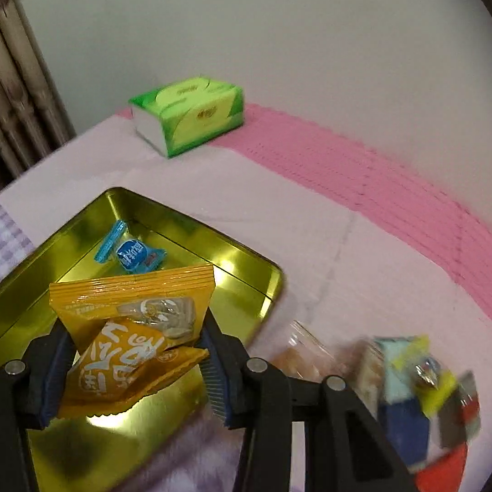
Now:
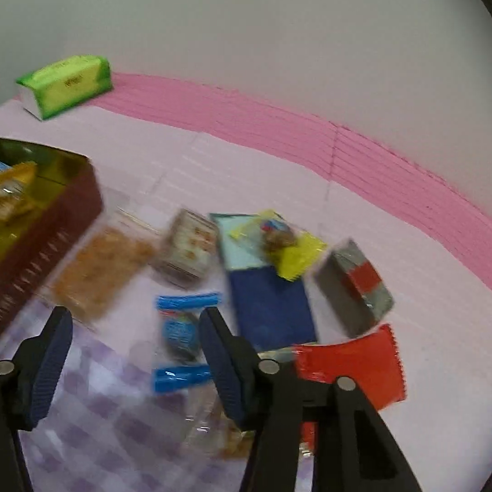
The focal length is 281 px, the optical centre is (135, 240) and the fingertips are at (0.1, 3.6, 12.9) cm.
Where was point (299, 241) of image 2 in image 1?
[441, 380]
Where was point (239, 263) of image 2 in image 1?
[394, 394]
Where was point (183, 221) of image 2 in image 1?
[364, 356]
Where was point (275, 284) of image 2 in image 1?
[413, 415]
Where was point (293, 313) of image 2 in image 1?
[417, 439]
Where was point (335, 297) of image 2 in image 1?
[446, 422]
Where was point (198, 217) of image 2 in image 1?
[375, 349]
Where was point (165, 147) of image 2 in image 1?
[324, 230]
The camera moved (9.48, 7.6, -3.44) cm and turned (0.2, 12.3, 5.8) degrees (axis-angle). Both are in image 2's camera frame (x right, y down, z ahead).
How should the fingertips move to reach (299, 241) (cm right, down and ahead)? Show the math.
Match in image 1: (441, 380)
Lens distortion: too large to triangulate
Estimated depth ≈ 15.8 cm
Right of the camera ≈ 10.5 cm
Down from the camera ≈ 0.1 cm
Offset = (right, down, depth) - fingertips = (10.5, 0.1, 15.8) - (0.1, 3.6, 12.9) = (10.4, -3.5, 2.9) cm
Would closing now pinch that exact spot? no
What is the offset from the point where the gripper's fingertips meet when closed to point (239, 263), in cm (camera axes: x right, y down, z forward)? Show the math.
Match in image 1: (394, 394)
Lens distortion: too large to triangulate
Estimated depth ≈ 18.0 cm
Right of the camera ≈ 7.0 cm
Down from the camera ≈ 1.6 cm
Offset = (right, down, depth) - fingertips = (7.0, 1.6, 18.0) - (0.1, 3.6, 12.9) = (6.9, -2.0, 5.1) cm
Would closing now pinch that exact spot? no
